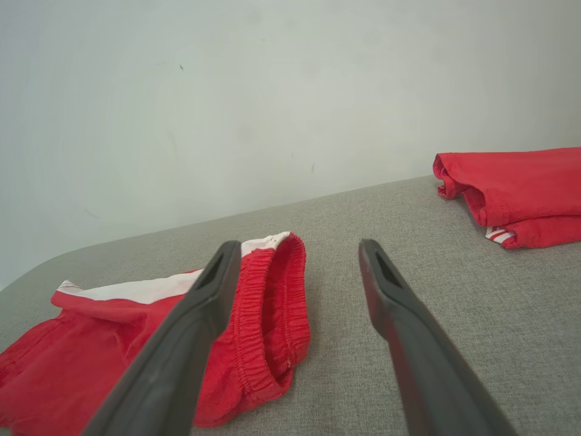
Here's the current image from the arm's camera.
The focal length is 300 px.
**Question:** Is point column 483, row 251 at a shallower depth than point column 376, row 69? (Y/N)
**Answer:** Y

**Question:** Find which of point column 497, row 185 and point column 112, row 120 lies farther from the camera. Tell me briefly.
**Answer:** I'd go with point column 112, row 120.

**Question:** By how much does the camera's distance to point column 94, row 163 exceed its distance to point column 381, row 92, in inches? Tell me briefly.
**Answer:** Point column 94, row 163 is 6.2 inches farther back.

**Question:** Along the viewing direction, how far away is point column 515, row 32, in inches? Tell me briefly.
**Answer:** The camera is 16.1 inches from point column 515, row 32.

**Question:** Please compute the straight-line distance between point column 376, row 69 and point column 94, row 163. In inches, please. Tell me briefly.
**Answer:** My estimate is 23.5 inches.

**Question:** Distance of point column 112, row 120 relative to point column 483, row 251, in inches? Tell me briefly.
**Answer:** They're about 25.9 inches apart.

